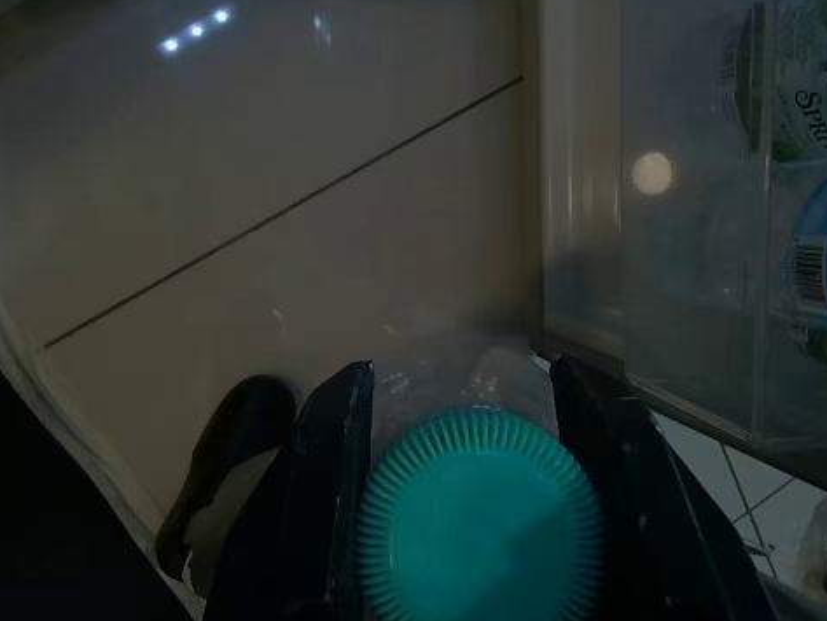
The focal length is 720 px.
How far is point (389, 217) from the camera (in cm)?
68.0
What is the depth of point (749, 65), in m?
0.295
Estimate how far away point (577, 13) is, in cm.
57.4
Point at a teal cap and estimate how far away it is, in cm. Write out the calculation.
Pixel: (479, 544)
Edge pixels: (361, 537), (600, 537)
Size in the image = 600 - 361 = 239 px
Physical size ~ 2.7 cm
Depth = focal length * physical size / size in the image = 720 * 2.7 / 239 = 8.1 cm
